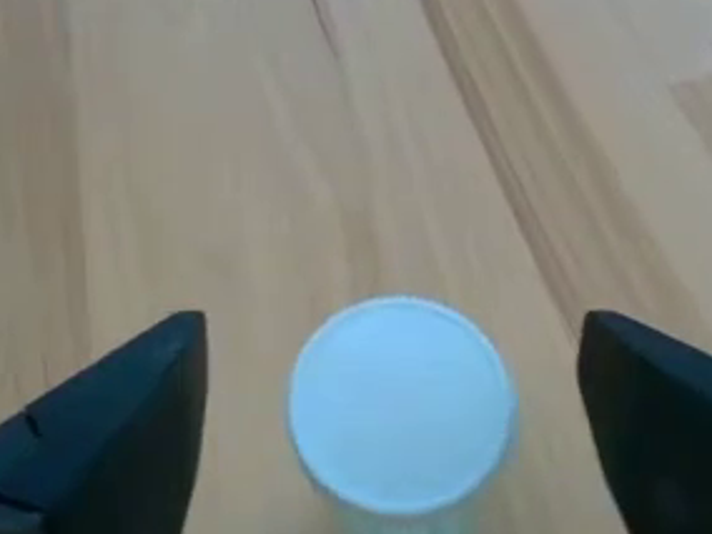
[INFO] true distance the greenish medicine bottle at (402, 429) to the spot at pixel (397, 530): 1.5 cm
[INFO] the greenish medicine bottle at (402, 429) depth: 9.6 cm
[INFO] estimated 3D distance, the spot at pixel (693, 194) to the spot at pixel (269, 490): 11.0 cm
